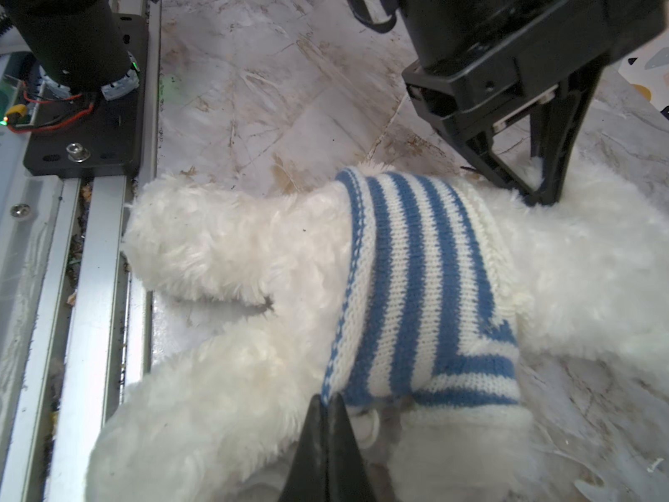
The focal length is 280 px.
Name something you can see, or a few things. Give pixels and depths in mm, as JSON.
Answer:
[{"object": "striped shirt", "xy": [417, 283], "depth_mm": 123}]

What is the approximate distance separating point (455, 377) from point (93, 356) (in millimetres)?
195

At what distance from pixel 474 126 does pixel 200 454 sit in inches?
6.51

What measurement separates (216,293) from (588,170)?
226mm

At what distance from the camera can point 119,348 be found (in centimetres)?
16.4

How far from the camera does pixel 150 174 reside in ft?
0.720

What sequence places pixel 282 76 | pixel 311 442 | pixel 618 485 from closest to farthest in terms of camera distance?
pixel 311 442, pixel 618 485, pixel 282 76

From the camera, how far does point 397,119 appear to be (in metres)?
0.313

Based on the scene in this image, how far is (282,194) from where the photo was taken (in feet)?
0.774

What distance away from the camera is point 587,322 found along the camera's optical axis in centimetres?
13.9

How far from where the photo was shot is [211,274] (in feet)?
0.490

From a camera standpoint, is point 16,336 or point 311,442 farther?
point 16,336

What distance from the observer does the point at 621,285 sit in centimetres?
13.9

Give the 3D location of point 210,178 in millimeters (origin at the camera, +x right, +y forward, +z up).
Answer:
(-103, 229, 56)

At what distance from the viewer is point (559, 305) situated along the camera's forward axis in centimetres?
13.7

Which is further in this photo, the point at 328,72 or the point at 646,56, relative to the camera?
the point at 646,56

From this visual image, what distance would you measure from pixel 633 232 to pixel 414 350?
5.07 inches

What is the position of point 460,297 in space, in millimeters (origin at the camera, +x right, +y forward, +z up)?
(55, 126, -19)
